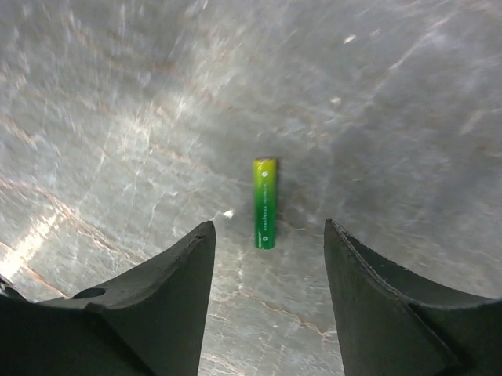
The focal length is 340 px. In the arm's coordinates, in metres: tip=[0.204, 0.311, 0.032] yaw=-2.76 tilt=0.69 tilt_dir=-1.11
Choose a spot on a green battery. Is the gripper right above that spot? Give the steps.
Green battery: at (265, 164)
Going straight down, the gripper lands at: (271, 218)
Error right in the image ≈ -0.003 m
Error up in the image ≈ 0.027 m
Image right, in the arm's axes = (cos(yaw), sin(yaw)) = (cos(-2.76), sin(-2.76)) = (-0.928, -0.372)
Image up, in the arm's axes = (-sin(yaw), cos(yaw)) = (0.372, -0.928)
Move = error right × image right + error up × image up = -0.003 × (-0.928, -0.372) + 0.027 × (0.372, -0.928) = (0.013, -0.024) m
Goal = tip + move = (0.204, 0.311) + (0.013, -0.024) = (0.217, 0.287) m
Distance to move = √(0.013² + (-0.024)²) = 0.027 m
Lined up (within 0.02 m)? 0.027 ≥ 0.02, so no
